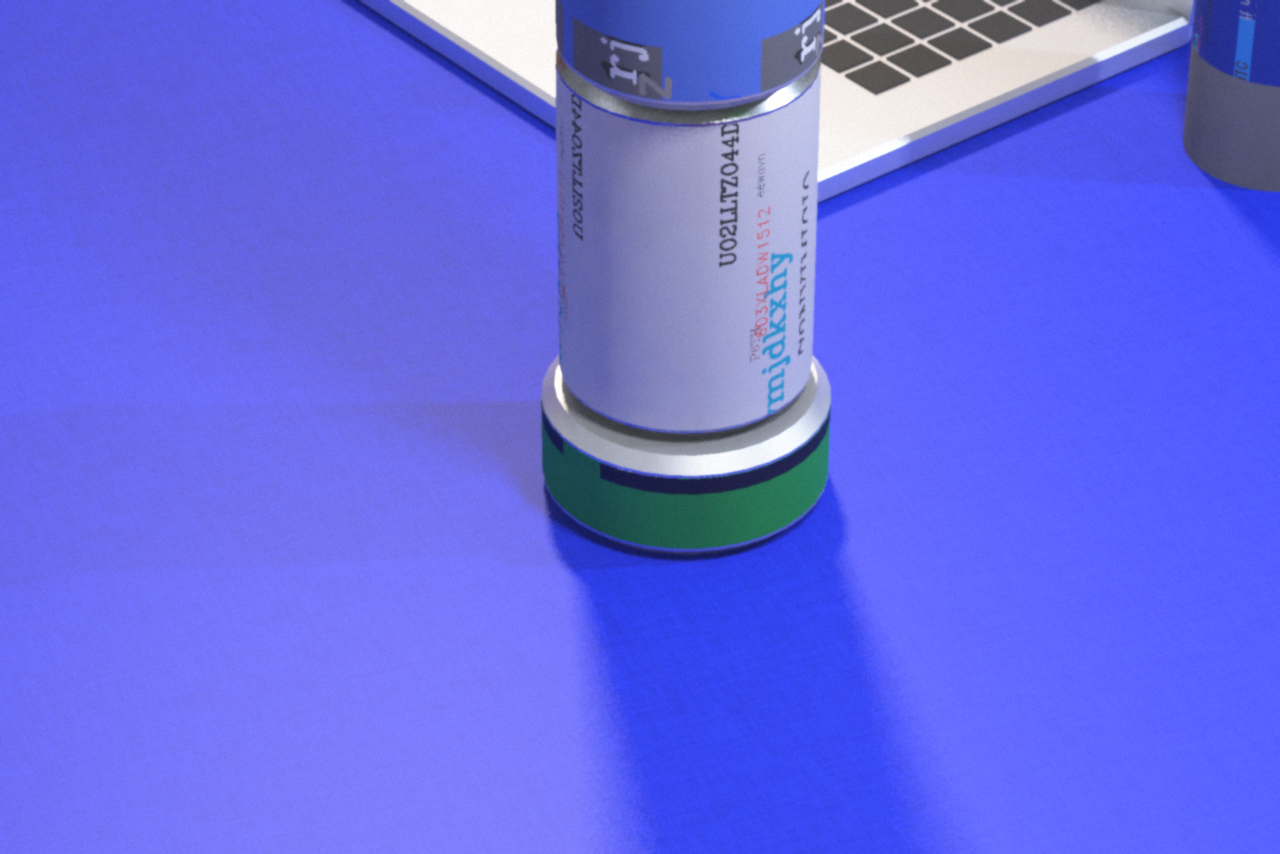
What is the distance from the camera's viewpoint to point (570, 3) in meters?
1.049

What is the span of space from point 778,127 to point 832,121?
0.247m

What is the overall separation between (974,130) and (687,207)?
27.5cm

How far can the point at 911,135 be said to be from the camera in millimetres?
1302

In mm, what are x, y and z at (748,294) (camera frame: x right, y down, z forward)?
(30, -37, 1088)

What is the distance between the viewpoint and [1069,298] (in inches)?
48.84

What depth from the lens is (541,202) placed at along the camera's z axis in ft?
4.227

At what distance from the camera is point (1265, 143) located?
4.214 ft

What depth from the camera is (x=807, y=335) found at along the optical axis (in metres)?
1.121

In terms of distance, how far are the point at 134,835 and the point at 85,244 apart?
0.296m

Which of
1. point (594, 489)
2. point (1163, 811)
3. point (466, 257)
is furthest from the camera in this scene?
point (466, 257)

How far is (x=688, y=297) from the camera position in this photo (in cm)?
108.4

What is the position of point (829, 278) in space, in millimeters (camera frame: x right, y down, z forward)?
(61, -48, 1250)

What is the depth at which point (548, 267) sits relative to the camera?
1255mm

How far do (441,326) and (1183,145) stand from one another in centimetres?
27.0

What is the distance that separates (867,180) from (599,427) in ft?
0.699

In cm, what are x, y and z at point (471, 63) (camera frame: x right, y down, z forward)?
(-5.9, -12.6, 135.3)

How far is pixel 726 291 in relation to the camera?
1085 millimetres

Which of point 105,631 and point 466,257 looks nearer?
point 105,631

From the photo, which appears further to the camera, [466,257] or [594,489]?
[466,257]

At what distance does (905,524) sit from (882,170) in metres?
0.195

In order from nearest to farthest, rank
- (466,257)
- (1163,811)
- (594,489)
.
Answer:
(1163,811)
(594,489)
(466,257)
